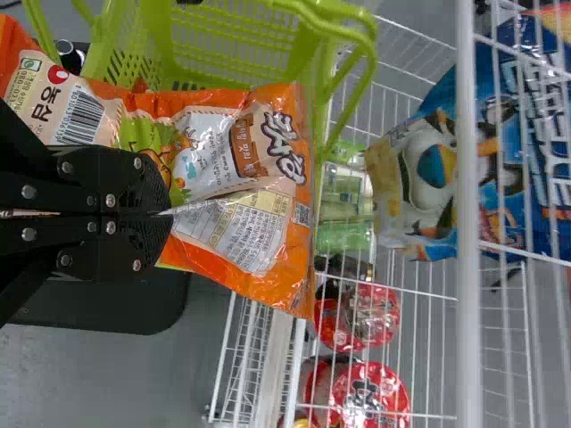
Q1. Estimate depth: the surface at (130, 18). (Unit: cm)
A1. 39 centimetres

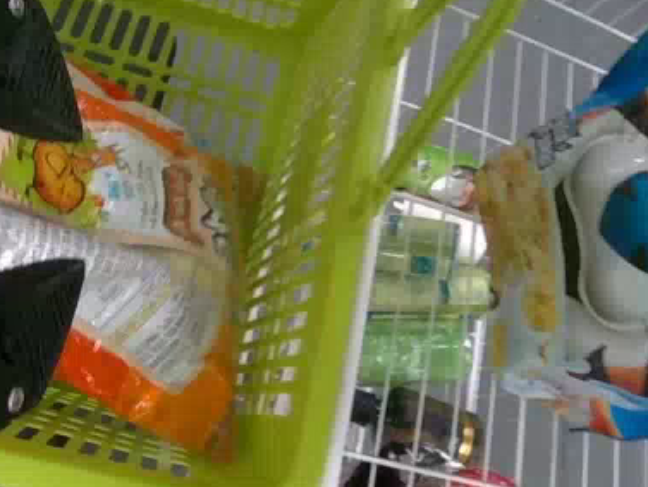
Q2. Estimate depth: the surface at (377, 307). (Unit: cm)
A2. 67 centimetres

